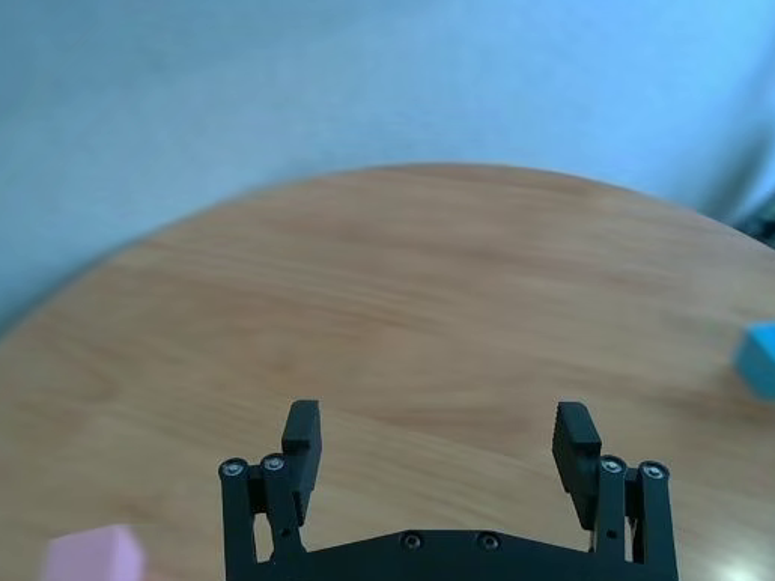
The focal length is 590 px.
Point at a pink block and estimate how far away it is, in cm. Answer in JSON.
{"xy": [92, 575], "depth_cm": 23.9}
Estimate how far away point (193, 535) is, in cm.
28.3
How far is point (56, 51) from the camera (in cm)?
39.4
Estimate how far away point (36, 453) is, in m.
0.33
